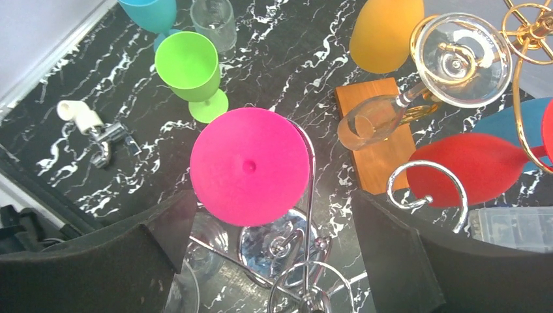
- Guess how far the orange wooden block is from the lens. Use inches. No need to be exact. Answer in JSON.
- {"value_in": 20}
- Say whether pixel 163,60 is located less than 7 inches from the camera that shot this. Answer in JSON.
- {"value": false}
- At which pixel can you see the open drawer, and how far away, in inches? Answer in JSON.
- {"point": null, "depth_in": null}
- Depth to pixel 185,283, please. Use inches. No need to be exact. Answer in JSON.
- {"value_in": 19}
